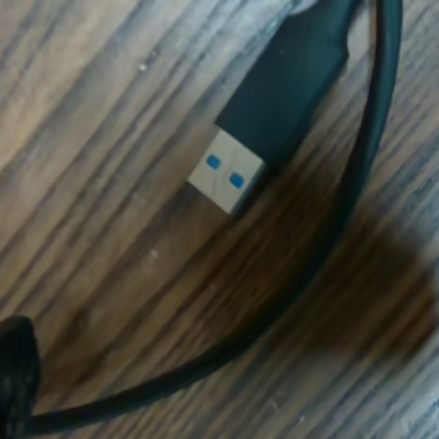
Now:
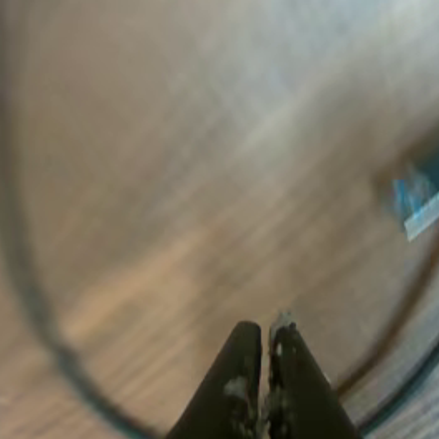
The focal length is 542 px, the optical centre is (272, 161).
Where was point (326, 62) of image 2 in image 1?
[52, 48]
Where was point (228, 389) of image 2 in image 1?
on the gripper
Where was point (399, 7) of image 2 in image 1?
out of view
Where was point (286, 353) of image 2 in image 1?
on the gripper
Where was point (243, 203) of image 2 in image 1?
out of view
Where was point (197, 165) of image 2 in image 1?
out of view
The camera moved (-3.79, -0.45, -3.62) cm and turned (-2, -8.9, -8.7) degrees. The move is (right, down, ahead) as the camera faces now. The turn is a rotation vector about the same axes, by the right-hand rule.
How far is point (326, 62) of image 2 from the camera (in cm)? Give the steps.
In image 1: (52, 48)
Lens distortion: small
Corrected for the turn = (52, 48) rotated by (2, 8.9, 8.7) degrees = (163, 9)
Parallax in x = 163 - 326 = -163 px
Pixels from centre = 163 - 272 = -109 px
Depth = (focal length * move right - pixels from centre * move ahead) / parallax = (542 * (-3.79) - (-109) * (-3.62)) / (-163) = (-2054.18 - 394.58) / (-163) = -2448.76 / (-163) = 15.0 cm
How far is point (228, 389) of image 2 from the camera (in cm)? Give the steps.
In image 1: it moves with the camera, so can't triangulate
Depth ~ 6.8 cm
